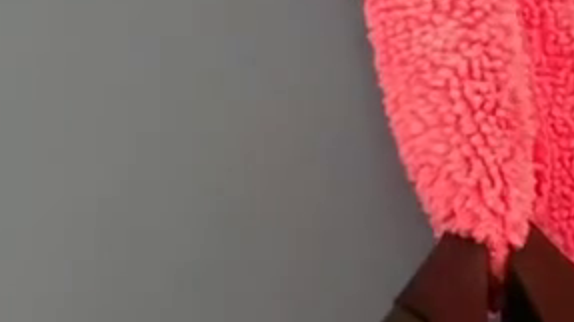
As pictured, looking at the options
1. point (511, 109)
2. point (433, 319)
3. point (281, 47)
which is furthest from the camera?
point (281, 47)

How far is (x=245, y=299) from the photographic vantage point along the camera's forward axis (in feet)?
0.44

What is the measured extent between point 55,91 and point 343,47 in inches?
2.59

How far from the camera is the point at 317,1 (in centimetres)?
14.1

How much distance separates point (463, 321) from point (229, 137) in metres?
0.08

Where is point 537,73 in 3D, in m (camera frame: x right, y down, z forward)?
(0.046, -0.016, 0.113)

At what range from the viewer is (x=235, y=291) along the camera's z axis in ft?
0.44

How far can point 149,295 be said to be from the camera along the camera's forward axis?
5.52 inches

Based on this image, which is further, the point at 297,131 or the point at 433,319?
the point at 297,131

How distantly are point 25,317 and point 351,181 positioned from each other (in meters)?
0.07

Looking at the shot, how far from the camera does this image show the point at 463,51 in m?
0.11

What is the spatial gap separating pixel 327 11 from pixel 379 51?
2.9 centimetres

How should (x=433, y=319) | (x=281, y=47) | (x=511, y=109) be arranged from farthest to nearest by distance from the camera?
(x=281, y=47), (x=511, y=109), (x=433, y=319)

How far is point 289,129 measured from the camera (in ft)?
0.45

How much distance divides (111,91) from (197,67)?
0.02m

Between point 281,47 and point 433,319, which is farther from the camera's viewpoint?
point 281,47

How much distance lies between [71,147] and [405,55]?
79mm

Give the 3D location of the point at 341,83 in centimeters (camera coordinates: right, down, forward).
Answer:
(1.2, -1.6, 13.6)

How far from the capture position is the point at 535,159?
0.11 meters

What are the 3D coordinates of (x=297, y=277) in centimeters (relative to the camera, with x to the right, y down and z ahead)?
(0.3, 2.3, 13.1)

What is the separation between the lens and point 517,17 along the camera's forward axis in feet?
0.36

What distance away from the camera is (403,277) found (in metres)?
0.12

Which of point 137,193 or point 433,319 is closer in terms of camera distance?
point 433,319
